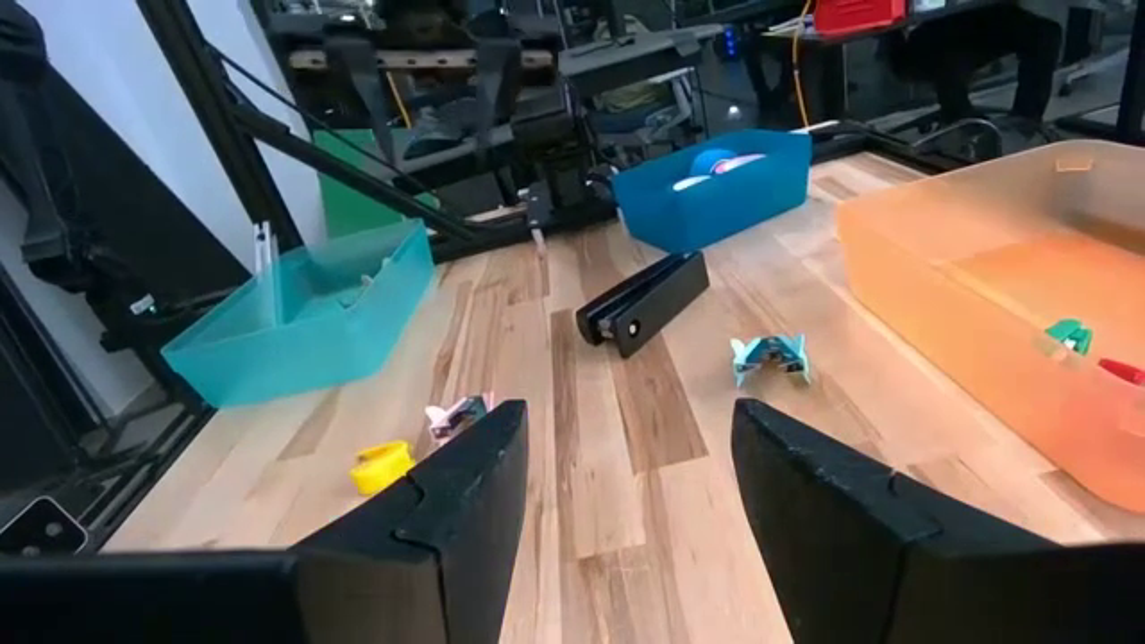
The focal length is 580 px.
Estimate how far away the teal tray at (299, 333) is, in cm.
53.0
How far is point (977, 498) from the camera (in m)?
0.257
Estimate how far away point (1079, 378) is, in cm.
22.6
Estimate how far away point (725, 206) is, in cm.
56.6
